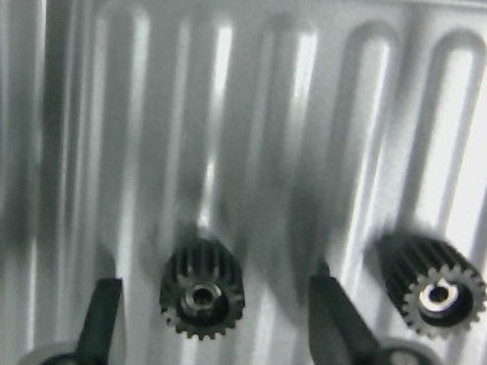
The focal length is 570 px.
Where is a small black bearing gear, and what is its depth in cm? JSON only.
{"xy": [202, 293], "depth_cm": 14.6}
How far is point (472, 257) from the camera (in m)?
0.15
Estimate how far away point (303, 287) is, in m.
0.15
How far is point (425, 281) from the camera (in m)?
0.13
